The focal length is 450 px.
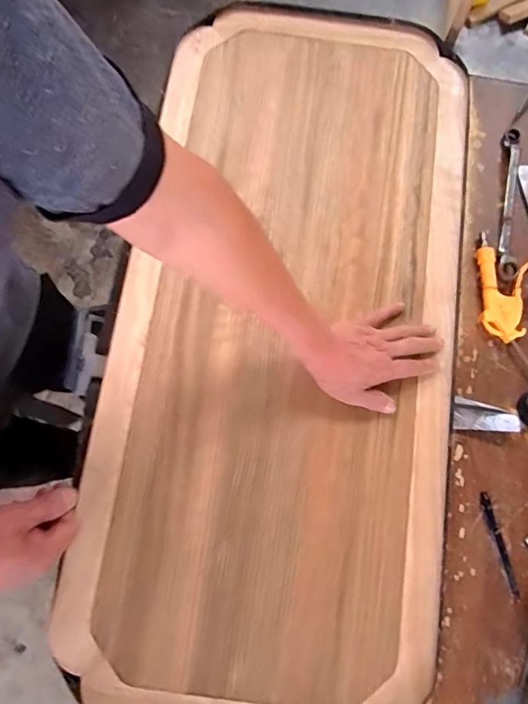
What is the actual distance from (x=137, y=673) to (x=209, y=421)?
0.972 feet

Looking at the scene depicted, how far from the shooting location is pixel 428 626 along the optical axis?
499 millimetres

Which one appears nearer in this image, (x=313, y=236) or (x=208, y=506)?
(x=208, y=506)

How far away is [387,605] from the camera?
50.9 centimetres

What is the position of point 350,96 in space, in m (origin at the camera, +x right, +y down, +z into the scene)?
(0.131, -0.379, 0.671)

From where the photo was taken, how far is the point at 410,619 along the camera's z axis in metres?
0.502

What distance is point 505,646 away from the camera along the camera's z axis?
525 millimetres

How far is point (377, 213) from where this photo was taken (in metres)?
0.629

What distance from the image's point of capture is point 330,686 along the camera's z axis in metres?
0.495

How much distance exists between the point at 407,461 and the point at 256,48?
0.639 meters

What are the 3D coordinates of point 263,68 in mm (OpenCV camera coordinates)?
(2, -423, 685)

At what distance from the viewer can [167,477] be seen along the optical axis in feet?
1.865

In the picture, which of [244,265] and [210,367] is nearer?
[244,265]

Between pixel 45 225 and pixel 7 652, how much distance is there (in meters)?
1.265

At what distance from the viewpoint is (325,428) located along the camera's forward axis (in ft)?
1.869

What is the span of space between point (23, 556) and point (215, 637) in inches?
9.49

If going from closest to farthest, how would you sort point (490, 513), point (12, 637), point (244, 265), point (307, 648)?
point (244, 265) → point (307, 648) → point (490, 513) → point (12, 637)

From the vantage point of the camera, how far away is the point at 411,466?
21.80 inches

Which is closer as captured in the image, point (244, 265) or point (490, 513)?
point (244, 265)

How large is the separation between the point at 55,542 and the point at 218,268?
303 mm

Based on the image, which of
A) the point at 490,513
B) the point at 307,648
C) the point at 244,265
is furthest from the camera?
the point at 490,513

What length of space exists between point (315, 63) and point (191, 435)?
568 millimetres

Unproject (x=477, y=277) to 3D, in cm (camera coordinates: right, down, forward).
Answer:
(31.1, -10.8, 63.4)
